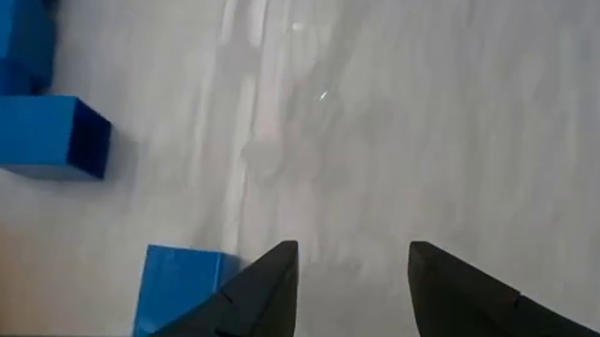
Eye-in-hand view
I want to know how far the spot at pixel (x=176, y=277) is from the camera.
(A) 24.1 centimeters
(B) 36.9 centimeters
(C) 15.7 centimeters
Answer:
C
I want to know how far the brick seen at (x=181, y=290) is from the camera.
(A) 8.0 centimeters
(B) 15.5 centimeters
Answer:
B
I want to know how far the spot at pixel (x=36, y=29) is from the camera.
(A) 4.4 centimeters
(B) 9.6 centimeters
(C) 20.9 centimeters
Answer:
C
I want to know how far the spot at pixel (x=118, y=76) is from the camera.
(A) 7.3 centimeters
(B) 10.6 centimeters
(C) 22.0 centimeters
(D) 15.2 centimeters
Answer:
C
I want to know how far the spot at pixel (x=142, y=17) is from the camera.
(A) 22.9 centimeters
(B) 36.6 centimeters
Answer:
A
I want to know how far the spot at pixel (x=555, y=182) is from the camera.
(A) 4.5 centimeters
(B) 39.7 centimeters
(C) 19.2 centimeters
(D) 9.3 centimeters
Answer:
C
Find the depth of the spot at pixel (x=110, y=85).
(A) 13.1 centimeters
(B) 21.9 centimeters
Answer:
B
